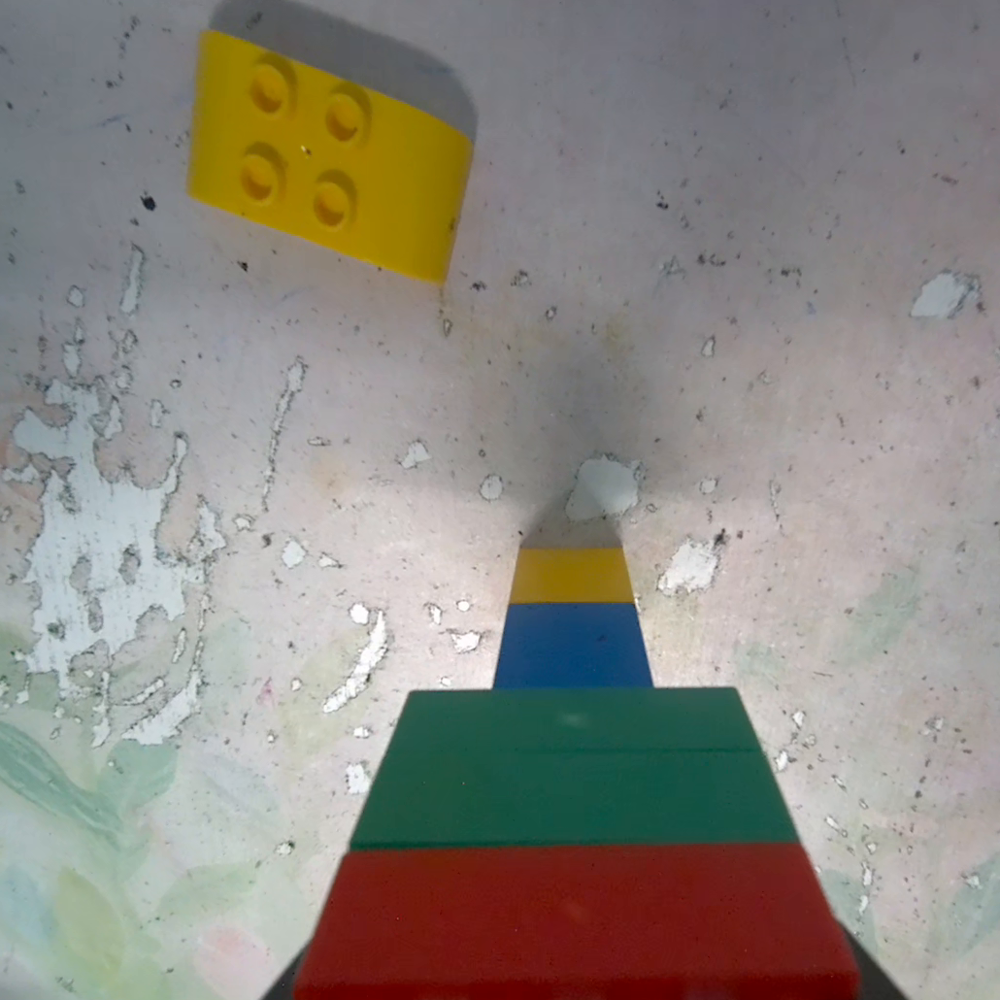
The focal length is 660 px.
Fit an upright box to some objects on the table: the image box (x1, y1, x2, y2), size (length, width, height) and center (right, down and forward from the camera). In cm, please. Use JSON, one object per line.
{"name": "yellow toy block", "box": [187, 31, 473, 283], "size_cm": [5.6, 3.0, 2.3], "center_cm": [-3.6, -6.8, 16.0]}

